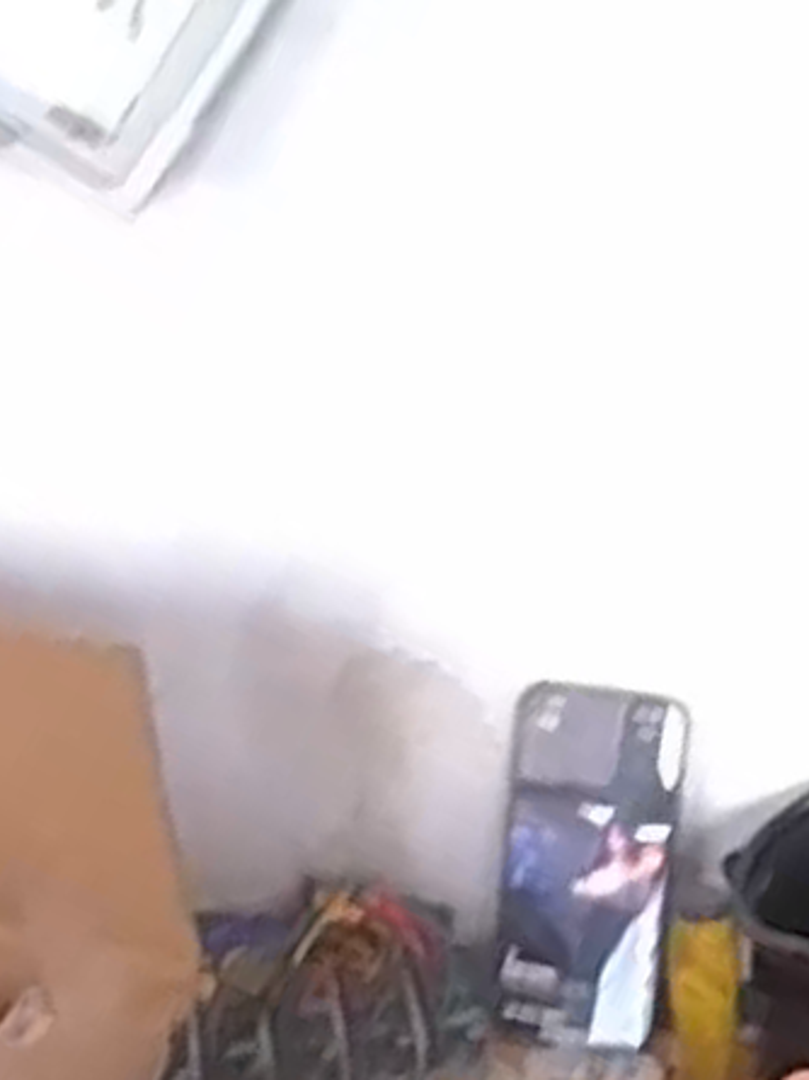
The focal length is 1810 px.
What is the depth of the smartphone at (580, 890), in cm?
83.5
